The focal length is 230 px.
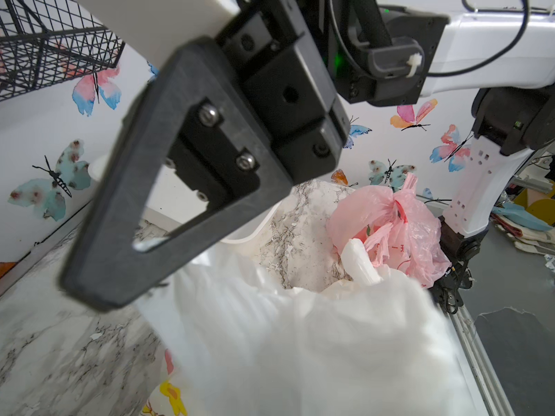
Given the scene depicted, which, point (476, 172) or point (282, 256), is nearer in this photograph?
point (476, 172)

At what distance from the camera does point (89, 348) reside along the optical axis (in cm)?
32.8

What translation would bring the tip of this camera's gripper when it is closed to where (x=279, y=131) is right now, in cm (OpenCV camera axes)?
(-0.7, -8.2, 0.5)

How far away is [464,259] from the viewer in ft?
1.457

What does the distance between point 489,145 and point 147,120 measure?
1.383 feet

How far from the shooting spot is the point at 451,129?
64.6 cm

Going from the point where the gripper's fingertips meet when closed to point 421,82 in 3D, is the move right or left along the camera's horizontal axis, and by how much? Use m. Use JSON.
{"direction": "right", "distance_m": 0.112}

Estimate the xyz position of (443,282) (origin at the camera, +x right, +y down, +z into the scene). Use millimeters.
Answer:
(363, 152, 477)

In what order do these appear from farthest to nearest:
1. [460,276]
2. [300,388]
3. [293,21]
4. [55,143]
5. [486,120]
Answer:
1. [460,276]
2. [55,143]
3. [486,120]
4. [300,388]
5. [293,21]

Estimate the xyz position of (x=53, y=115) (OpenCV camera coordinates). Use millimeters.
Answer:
(-365, -142, 420)

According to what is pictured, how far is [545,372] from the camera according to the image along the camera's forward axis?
40.0 centimetres

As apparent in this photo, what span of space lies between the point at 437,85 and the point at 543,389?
564 millimetres

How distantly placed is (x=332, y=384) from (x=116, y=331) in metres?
0.349

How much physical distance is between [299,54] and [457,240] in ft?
1.614

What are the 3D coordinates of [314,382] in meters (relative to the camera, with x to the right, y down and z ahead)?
(0.011, 0.048, 0.067)

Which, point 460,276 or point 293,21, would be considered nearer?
point 293,21

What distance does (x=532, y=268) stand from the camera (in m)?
0.608

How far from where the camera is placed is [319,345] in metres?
0.127

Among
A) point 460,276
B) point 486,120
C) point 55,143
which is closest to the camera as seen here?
point 486,120

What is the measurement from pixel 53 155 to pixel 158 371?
37.7 centimetres

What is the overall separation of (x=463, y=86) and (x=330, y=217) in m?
0.373

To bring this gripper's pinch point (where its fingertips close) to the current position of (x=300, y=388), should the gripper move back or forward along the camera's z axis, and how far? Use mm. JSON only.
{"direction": "forward", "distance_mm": 22}

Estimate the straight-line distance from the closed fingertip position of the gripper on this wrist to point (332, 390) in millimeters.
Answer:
50

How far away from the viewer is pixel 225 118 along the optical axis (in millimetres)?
86

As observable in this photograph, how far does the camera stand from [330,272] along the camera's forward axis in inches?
18.96

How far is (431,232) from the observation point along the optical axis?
425 mm

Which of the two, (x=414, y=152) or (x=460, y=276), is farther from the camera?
(x=414, y=152)
